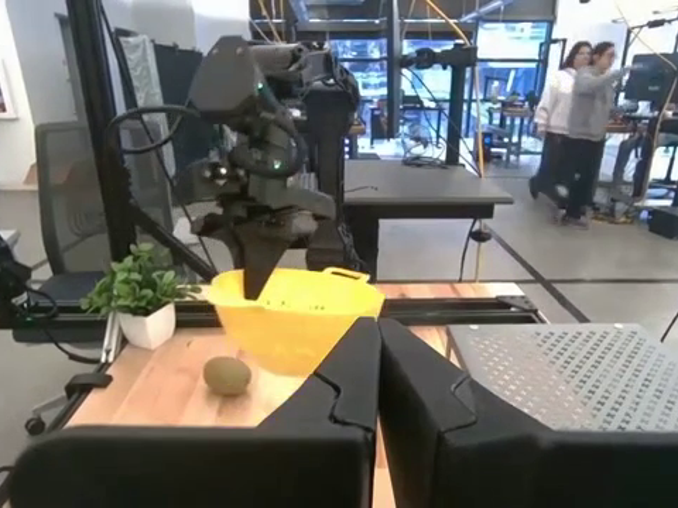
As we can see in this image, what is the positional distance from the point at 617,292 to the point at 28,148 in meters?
5.966

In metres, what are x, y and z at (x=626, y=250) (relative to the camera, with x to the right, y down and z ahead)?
(2.330, -0.028, 3.693)

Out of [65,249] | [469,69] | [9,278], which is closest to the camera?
[9,278]

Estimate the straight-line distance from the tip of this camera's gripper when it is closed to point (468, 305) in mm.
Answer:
839

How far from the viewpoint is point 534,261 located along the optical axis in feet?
11.522

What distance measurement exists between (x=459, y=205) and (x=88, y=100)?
2.791 feet

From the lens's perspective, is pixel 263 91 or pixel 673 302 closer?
pixel 263 91

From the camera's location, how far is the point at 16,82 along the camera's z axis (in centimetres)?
495.3

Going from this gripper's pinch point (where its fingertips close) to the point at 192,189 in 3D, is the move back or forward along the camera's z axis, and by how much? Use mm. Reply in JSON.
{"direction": "forward", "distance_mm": 317}

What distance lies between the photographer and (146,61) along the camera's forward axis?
5.750 m

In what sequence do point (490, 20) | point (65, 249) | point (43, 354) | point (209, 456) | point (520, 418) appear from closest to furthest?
point (209, 456) → point (520, 418) → point (65, 249) → point (43, 354) → point (490, 20)

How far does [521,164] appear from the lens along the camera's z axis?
18.792ft

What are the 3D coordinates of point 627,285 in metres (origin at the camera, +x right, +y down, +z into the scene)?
(1.959, 0.216, 3.087)

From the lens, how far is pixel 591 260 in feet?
11.491

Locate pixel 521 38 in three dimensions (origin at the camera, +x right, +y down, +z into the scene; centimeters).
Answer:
(210.9, -248.1, 528.3)

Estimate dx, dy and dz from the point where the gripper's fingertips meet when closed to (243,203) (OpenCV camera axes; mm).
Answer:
(-103, -68, 335)

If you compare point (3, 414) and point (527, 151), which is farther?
point (527, 151)

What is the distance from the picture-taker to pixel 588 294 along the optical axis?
297.7cm

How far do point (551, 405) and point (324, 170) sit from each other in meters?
0.499

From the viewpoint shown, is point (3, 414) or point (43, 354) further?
point (43, 354)

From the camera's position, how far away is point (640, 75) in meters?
4.054

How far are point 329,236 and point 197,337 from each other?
297 millimetres

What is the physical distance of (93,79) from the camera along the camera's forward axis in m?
0.700

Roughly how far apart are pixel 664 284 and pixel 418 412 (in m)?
3.764

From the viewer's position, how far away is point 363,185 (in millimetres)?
1304

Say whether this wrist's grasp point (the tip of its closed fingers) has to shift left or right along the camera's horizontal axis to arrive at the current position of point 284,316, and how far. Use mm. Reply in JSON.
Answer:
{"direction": "left", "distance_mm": 52}

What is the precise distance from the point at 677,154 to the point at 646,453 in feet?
20.129
